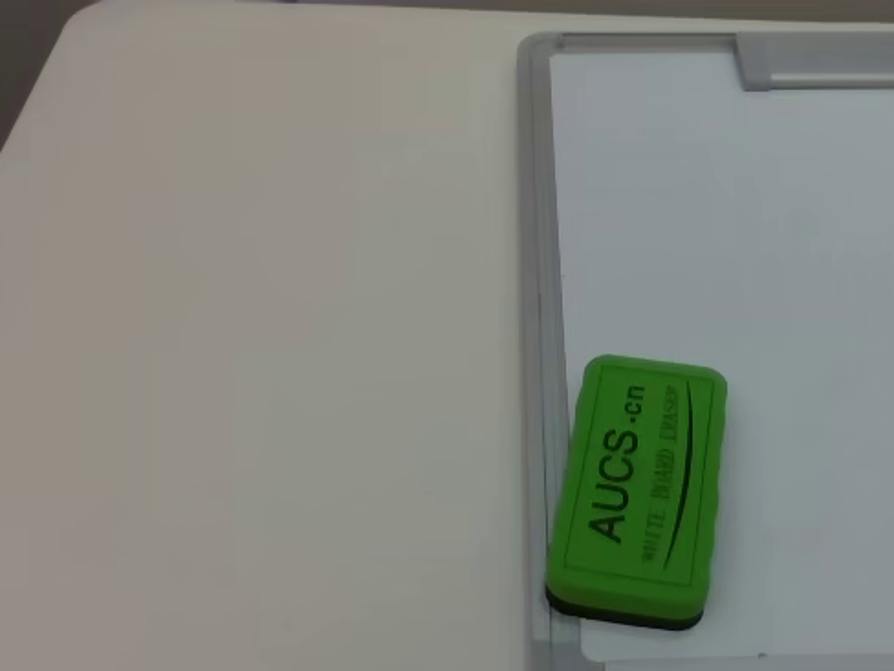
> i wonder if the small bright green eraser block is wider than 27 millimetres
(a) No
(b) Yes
(b)
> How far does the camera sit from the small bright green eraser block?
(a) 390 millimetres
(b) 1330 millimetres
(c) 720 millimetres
(a)
